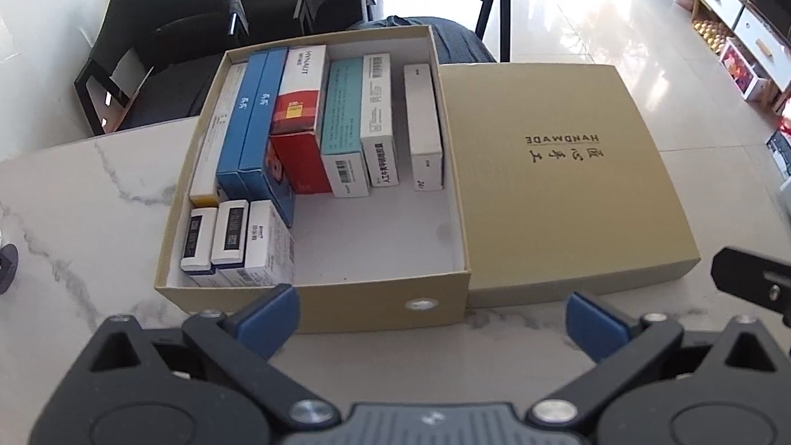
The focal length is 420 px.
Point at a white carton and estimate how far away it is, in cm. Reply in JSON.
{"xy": [375, 133], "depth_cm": 39.2}
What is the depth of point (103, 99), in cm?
94.1
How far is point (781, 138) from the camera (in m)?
1.380
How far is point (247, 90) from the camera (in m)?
0.397
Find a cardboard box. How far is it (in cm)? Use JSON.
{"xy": [425, 143], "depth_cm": 40.8}
